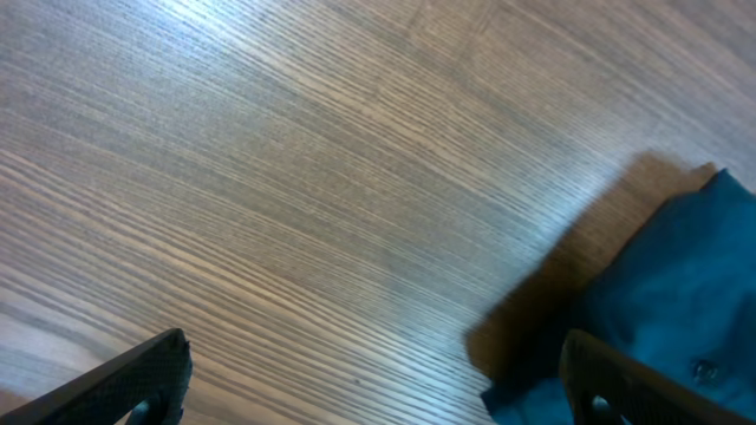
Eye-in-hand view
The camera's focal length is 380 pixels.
The side-to-side move that centers the gripper on the blue fabric seen at column 667, row 307 is 187 millimeters right.
The gripper's remaining advance to be level with the blue fabric seen at column 667, row 307 is 123 millimeters.
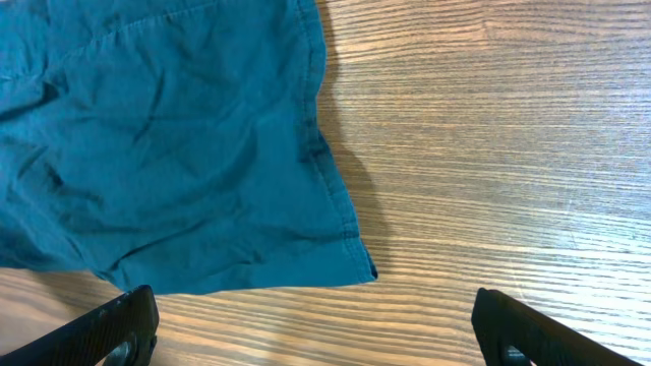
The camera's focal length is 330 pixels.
The side-to-side move that centers the gripper on the blue fabric seen at column 173, row 189 is 124 millimeters left.
The gripper's remaining advance to be level with the blue fabric seen at column 173, row 189 is 172 millimeters.
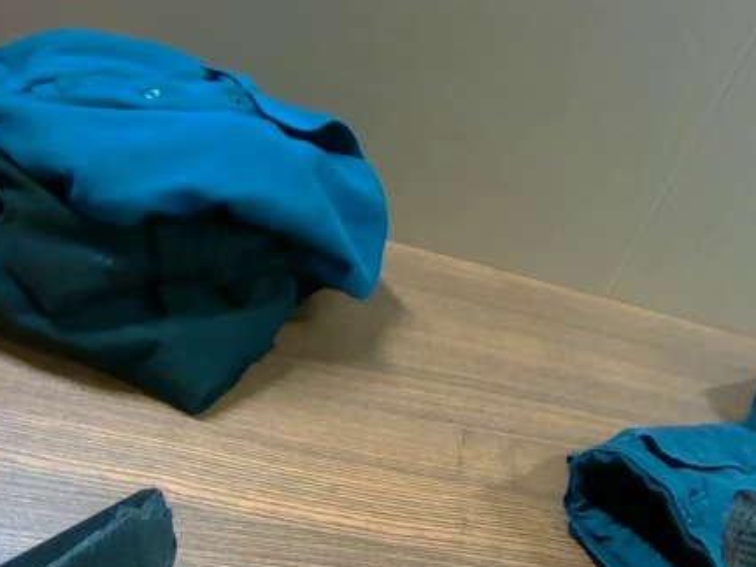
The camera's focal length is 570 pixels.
The side-to-side move that centers the gripper on the blue fabric seen at column 146, row 130 is 175 millimeters left.
The gripper's remaining advance to be level with the blue fabric seen at column 146, row 130 is 263 millimeters.
